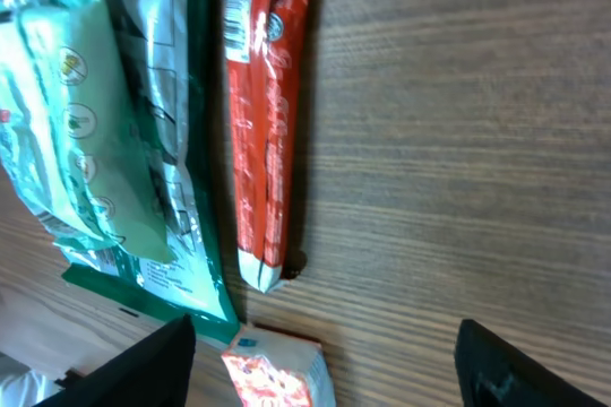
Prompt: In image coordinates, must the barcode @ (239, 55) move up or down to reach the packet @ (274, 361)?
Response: Down

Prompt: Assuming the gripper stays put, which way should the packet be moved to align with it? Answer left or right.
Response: Right

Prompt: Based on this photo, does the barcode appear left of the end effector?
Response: Yep

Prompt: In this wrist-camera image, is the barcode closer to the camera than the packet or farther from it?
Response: Closer

